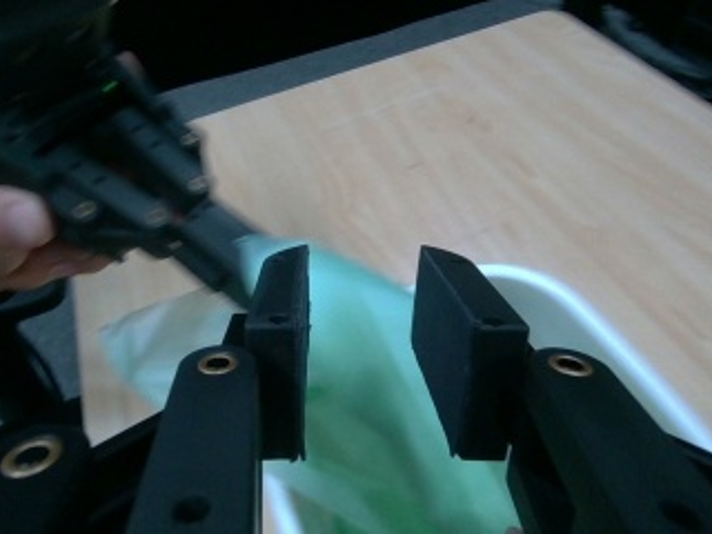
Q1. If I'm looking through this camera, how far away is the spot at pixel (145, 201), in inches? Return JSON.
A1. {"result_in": 6.3}

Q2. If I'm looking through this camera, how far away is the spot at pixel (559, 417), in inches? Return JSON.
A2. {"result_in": 2.5}

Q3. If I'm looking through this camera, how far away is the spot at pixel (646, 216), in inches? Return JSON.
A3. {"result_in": 16.0}

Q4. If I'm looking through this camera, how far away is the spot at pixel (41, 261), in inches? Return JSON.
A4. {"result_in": 8.0}

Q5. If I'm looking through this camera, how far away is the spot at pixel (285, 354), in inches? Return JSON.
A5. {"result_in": 2.9}

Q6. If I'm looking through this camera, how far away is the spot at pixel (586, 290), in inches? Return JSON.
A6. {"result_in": 14.5}

